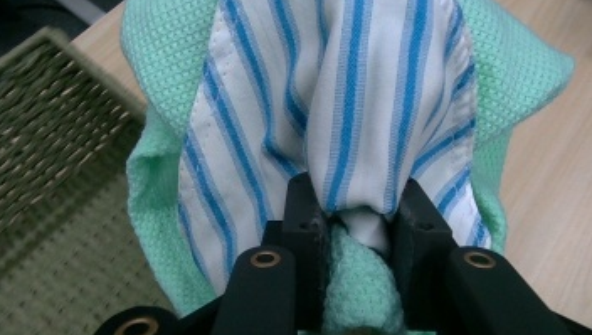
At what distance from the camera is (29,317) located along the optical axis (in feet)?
0.94

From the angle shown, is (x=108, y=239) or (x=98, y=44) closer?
(x=108, y=239)

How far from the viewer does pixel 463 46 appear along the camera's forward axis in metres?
0.10

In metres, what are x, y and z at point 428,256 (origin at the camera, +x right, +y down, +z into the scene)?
(0.028, 0.019, 0.075)

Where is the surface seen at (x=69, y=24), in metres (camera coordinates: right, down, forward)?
(-0.804, -0.509, 1.350)

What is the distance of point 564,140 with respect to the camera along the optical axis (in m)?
0.31

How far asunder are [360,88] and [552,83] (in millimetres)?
69

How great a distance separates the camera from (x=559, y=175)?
29.6cm

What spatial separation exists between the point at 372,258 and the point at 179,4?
9.6cm

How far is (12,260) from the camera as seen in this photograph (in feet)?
1.01

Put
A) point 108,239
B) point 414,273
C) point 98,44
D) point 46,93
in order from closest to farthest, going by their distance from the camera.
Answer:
point 414,273
point 46,93
point 108,239
point 98,44

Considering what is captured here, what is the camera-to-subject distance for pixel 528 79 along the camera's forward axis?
0.11 metres

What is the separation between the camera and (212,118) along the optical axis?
0.11 meters

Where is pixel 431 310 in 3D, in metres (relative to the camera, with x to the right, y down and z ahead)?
(0.030, 0.032, 0.078)

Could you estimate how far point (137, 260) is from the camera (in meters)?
0.30

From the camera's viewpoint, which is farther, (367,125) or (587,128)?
(587,128)

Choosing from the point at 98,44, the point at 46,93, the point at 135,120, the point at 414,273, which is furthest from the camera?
the point at 98,44

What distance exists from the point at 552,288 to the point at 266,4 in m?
0.29

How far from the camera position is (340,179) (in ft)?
0.28

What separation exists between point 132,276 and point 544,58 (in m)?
0.30

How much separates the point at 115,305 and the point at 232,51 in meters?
0.26

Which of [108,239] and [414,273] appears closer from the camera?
[414,273]

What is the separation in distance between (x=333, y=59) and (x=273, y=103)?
0.093 ft
